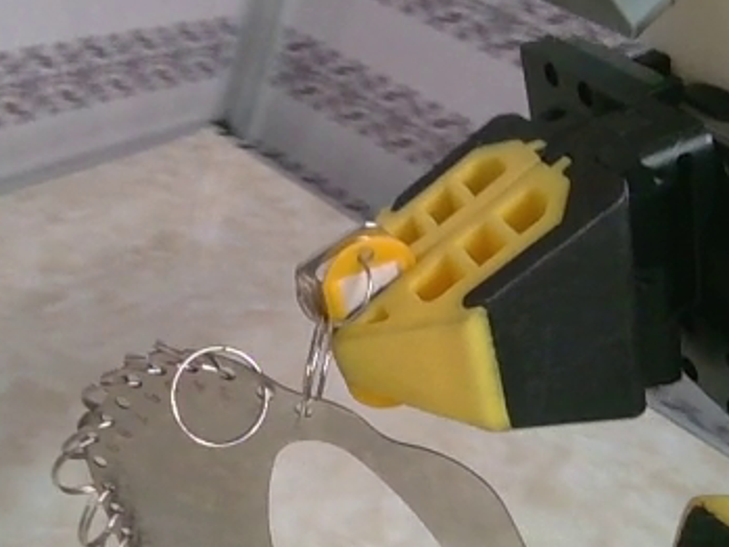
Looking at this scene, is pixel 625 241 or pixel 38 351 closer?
pixel 625 241

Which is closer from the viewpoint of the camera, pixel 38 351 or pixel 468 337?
pixel 468 337

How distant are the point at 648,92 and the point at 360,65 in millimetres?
663

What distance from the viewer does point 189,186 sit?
0.735 meters

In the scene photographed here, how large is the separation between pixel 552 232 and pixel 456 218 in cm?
2.6

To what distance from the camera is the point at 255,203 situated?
2.455ft

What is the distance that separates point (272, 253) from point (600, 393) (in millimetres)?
522

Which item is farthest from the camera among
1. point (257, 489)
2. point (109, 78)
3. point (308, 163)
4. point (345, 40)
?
point (308, 163)

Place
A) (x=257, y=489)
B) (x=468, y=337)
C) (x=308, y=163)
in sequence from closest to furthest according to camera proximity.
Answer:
1. (x=468, y=337)
2. (x=257, y=489)
3. (x=308, y=163)

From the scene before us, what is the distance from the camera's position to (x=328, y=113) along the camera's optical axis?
86.3cm

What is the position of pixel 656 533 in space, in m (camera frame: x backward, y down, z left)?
(-0.576, 0.170, -0.190)

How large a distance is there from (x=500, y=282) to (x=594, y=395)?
0.039m

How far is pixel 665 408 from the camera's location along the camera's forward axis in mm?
773

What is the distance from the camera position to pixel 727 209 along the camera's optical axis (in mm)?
179

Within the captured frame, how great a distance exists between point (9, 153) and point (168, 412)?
0.546m

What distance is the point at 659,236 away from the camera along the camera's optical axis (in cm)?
17.9

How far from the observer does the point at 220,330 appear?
0.591 m

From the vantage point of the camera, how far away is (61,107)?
691 mm

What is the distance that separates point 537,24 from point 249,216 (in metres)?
0.300

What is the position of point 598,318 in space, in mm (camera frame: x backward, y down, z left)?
(-178, 9, -48)

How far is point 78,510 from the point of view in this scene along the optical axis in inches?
17.04

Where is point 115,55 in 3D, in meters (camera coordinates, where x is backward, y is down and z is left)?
(-0.715, -0.198, 0.225)

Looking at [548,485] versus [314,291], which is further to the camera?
[548,485]
